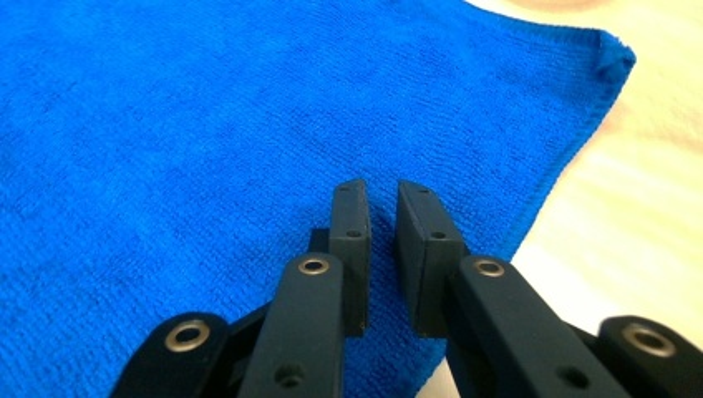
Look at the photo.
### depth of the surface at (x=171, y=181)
16.1 centimetres

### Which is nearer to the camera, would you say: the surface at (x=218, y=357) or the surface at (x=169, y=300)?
the surface at (x=218, y=357)

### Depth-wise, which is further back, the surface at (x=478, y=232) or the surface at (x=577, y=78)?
the surface at (x=577, y=78)

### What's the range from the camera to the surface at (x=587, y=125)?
15.1 centimetres

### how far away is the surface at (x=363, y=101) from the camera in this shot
18.0 centimetres

